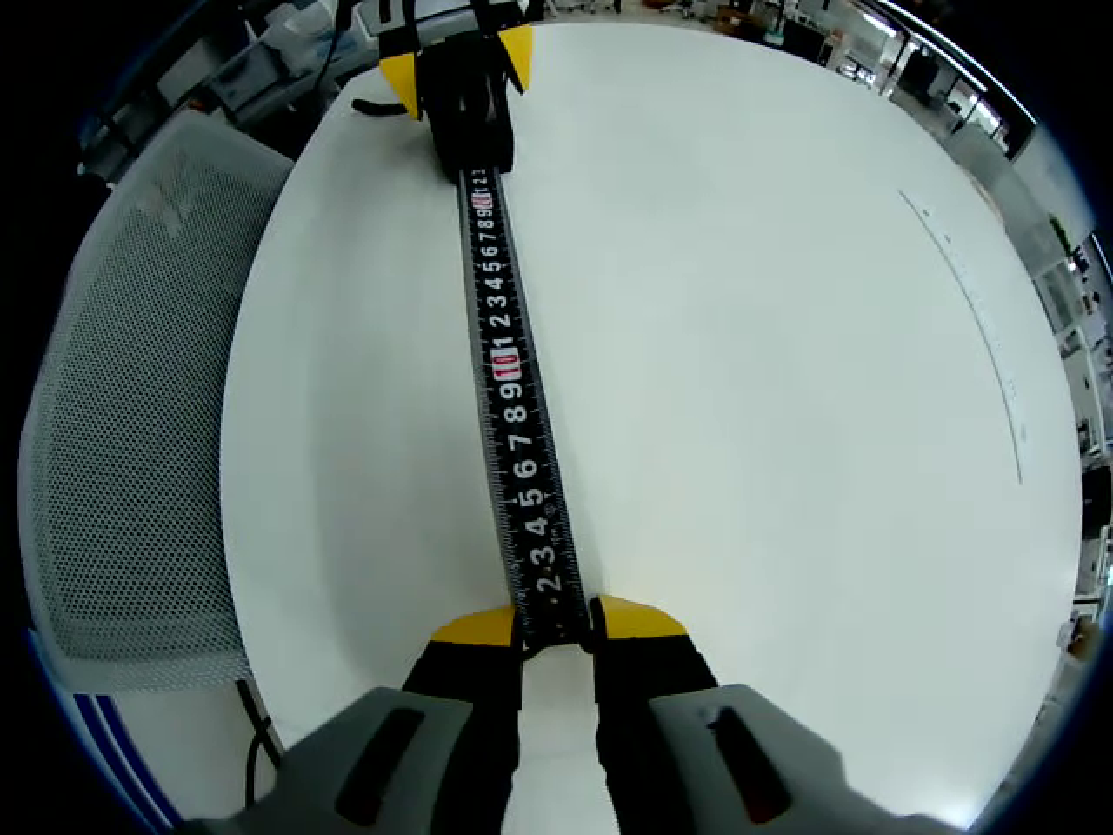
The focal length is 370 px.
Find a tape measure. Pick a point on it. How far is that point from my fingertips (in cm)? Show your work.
Where the fingertips would meet: at (573, 598), depth ≈ 12.5 cm
Tape measure: at (524, 474), depth ≈ 12.3 cm
Ahead = object depth - fingertip depth = 12.3 - 12.5 = -0.2 cm
Right of the fingertips ≈ -1.7 cm
Down from the fingertips ≈ -4.7 cm
Total distance = √(ahead² + right² + down²) = √((-0.2)² + (-1.7)² + (-4.7)²) = 5.0 cm
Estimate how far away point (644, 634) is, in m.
0.081
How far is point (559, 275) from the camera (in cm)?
15.6
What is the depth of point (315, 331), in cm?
15.7
